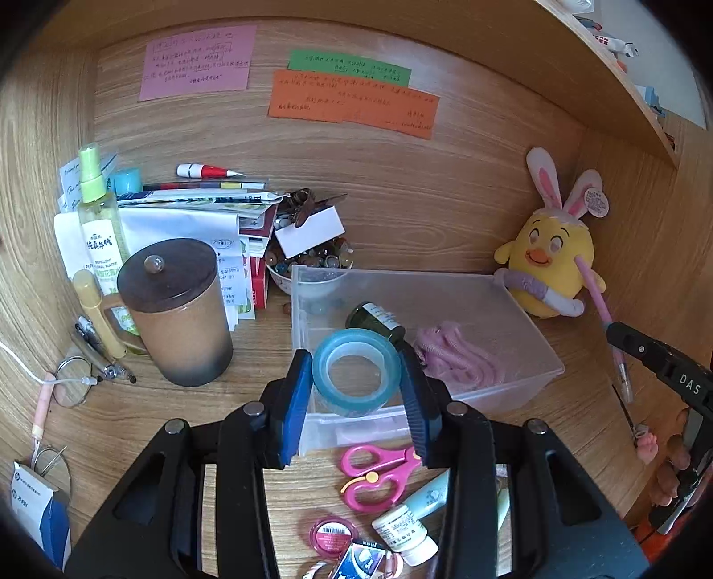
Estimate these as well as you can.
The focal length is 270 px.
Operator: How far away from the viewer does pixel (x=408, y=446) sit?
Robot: 21.2 centimeters.
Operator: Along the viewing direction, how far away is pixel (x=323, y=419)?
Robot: 15.0 centimeters.
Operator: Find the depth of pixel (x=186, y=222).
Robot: 18.9 centimeters.
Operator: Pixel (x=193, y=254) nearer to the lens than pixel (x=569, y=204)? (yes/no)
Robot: Yes.
